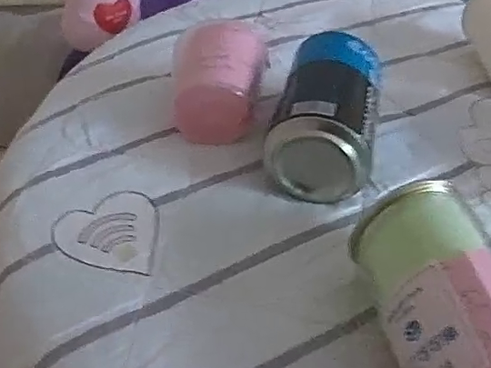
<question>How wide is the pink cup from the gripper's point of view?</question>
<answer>5.5 centimeters</answer>
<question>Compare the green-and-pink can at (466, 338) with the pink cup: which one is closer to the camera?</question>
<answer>the green-and-pink can</answer>
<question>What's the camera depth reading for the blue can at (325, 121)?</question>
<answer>28.8 centimeters</answer>
